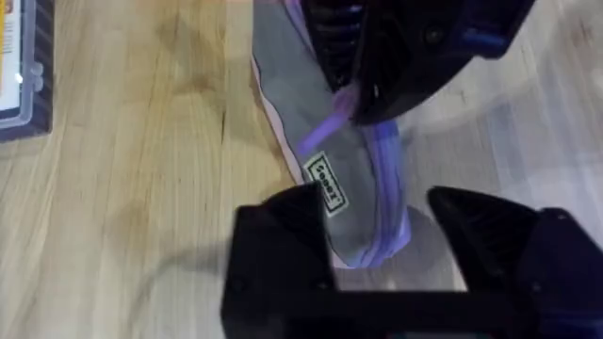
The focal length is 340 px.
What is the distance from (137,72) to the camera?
314 millimetres

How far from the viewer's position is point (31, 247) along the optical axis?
0.269m

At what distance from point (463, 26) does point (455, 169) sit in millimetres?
212

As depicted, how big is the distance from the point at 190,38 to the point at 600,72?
14.86 inches

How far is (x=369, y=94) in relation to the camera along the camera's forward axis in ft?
0.462

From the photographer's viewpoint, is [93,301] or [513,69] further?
[513,69]

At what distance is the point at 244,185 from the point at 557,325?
0.732ft

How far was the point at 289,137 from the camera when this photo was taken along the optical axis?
255 mm

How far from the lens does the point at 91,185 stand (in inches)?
11.17

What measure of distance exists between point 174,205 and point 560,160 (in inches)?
12.61

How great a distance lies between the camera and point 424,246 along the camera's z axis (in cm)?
26.6

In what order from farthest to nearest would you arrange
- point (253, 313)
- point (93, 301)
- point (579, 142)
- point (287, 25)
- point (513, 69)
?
point (513, 69)
point (579, 142)
point (93, 301)
point (287, 25)
point (253, 313)

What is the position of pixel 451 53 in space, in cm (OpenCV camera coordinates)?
(4.4, -3.5, 9.9)

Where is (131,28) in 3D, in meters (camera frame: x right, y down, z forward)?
(-0.160, -0.138, 0.328)

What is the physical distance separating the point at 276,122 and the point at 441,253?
0.163 m

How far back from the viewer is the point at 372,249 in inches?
8.45

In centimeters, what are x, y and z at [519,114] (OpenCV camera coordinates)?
(19.2, -5.1, 29.9)

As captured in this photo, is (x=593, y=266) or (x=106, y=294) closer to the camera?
(x=593, y=266)

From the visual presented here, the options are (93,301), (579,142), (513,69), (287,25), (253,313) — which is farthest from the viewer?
(513,69)

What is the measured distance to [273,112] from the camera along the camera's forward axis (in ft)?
0.882

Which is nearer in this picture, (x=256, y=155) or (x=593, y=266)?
(x=593, y=266)

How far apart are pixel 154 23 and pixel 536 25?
365 mm

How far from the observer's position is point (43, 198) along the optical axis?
0.922ft
